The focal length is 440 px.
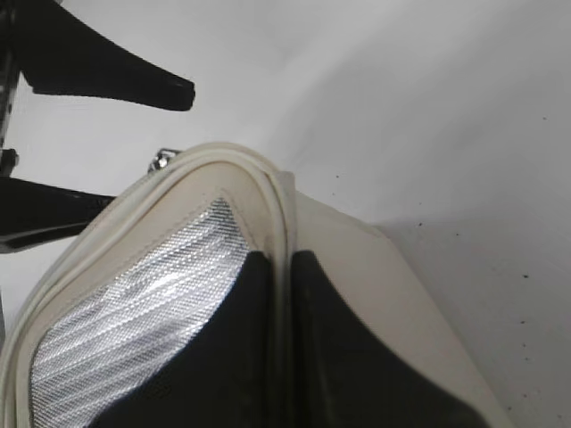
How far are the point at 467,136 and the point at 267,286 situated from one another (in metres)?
0.160

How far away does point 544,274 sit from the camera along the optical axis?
0.629 feet

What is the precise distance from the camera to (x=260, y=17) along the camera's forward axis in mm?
304

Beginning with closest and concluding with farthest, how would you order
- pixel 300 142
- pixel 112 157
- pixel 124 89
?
pixel 124 89, pixel 300 142, pixel 112 157

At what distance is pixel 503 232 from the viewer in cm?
20.3

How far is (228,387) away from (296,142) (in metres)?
0.217

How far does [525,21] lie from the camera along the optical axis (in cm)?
21.2

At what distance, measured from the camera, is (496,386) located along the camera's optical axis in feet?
0.640

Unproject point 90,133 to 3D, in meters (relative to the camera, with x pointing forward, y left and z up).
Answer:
(0.390, 0.174, 0.057)

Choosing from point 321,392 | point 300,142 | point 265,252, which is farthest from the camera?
point 300,142

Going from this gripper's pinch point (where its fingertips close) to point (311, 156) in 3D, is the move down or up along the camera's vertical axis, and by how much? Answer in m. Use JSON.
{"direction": "up", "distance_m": 0.050}

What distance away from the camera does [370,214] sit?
9.38 inches

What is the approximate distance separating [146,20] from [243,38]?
4.49 inches

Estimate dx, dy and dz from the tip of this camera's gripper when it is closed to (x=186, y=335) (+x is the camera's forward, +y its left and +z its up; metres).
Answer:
(0.012, 0.029, -0.016)

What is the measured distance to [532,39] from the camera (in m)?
0.209

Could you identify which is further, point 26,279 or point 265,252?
point 26,279

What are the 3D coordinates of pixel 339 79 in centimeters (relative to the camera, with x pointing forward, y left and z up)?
(26.2, -3.1, 7.0)

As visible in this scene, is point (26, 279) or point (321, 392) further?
point (26, 279)

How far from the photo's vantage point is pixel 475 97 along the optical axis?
0.219 meters

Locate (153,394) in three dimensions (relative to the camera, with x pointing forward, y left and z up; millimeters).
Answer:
(62, 19, -28)

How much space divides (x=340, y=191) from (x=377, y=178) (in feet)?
0.075

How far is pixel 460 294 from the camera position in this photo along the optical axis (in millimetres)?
209

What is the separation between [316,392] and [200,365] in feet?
0.064

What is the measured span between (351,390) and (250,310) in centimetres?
3.0

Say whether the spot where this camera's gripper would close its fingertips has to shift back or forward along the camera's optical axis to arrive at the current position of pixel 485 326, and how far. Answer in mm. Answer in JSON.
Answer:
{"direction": "forward", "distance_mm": 80}

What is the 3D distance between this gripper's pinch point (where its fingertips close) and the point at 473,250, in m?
0.125

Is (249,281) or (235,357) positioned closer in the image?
(235,357)
